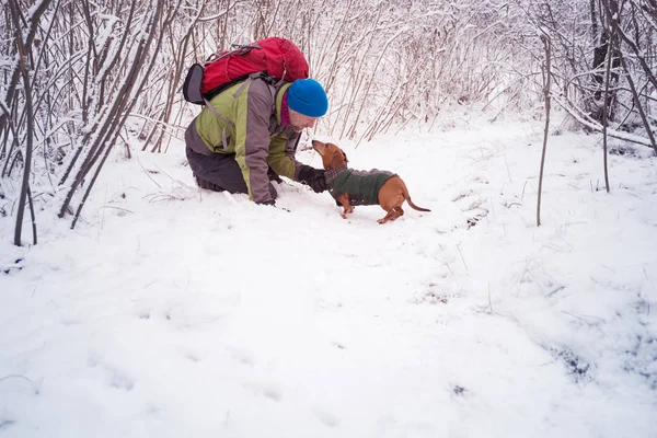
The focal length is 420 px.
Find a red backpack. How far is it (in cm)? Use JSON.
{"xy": [244, 68], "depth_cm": 218.3}
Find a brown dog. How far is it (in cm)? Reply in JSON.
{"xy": [362, 184], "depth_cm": 219.3}
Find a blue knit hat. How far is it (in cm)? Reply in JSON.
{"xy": [308, 98], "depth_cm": 206.9}
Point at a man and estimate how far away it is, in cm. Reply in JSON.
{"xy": [255, 137], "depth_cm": 206.2}
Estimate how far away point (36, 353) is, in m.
1.09
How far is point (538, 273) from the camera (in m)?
1.48
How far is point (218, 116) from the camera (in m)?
2.16
